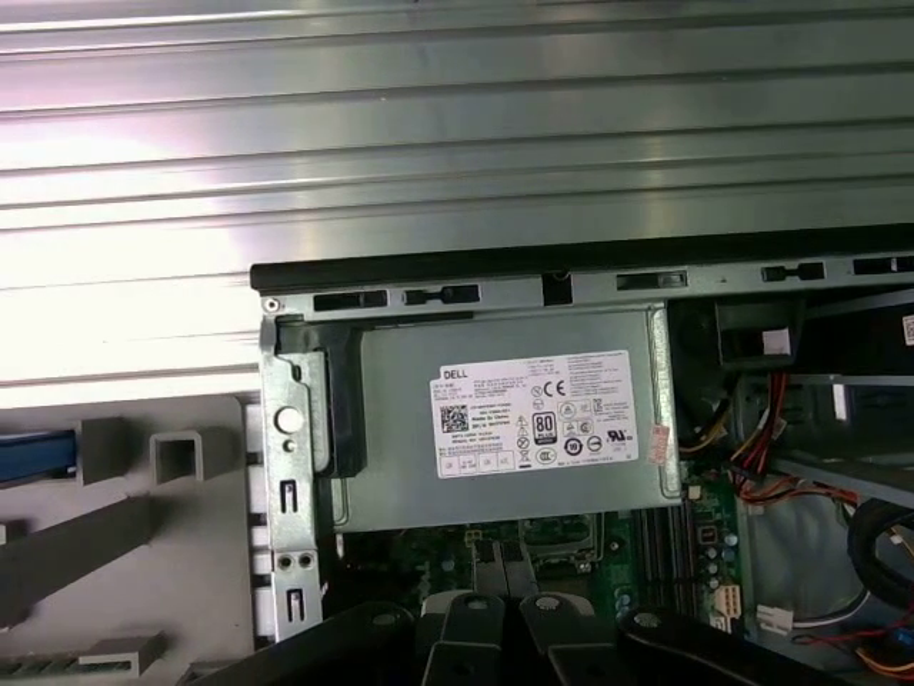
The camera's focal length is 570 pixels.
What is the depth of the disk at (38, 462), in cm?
31.1
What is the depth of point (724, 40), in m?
0.389
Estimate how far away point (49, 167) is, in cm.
37.4
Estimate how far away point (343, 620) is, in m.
0.103
